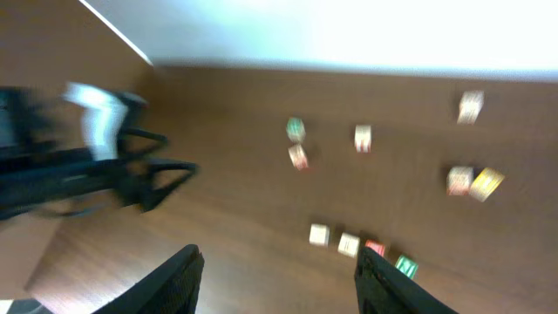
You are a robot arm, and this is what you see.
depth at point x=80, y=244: 79.3 centimeters
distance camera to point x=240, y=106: 79.3 centimeters
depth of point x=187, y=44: 85.3 centimeters
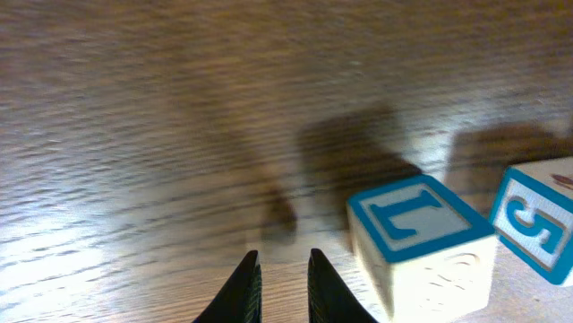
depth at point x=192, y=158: 8.3 centimeters
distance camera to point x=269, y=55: 7.4 centimeters
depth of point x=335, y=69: 7.9 centimeters
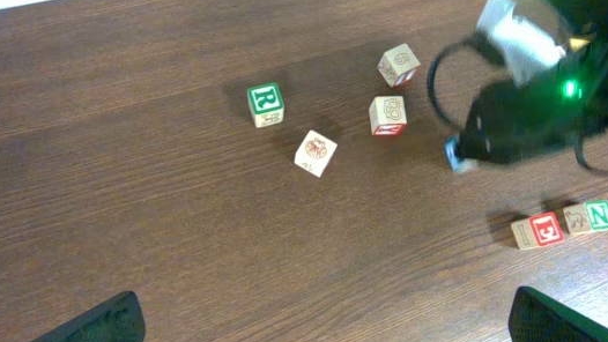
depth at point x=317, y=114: 40.4 centimeters
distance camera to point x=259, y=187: 37.5 centimeters
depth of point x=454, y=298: 35.5 centimeters
